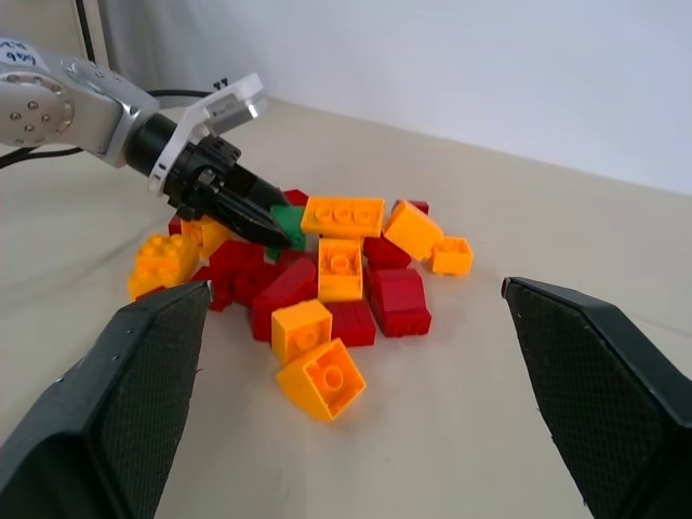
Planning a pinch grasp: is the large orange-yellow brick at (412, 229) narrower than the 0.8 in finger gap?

No

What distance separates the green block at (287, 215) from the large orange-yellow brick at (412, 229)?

About 4.0 in

